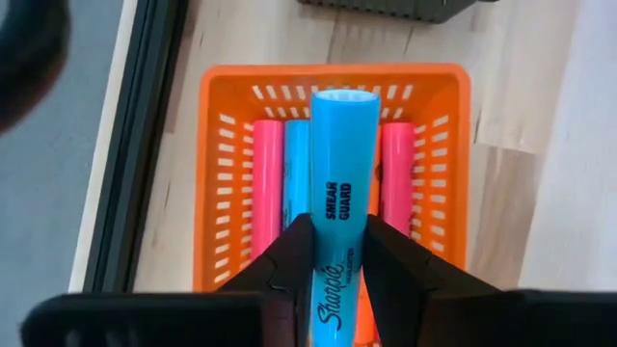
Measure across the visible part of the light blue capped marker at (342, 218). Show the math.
True size ≈ 1.6 cm
Opposite edges: (311, 217), (366, 219)
Size in the image = √((366 - 311)² + (219 - 217)²) = 55 px
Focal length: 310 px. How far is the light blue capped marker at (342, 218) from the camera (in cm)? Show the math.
Depth = focal length × true size / size in the image = 310 × 1.6 / 55 = 9.0 cm
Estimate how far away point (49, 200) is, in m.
1.156
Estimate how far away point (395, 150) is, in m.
0.162
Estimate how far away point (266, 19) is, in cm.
19.1
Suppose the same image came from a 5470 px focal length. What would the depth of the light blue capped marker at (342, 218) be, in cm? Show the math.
Depth = focal length × true size / size in the image = 5470 × 1.6 / 55 = 159.1 cm
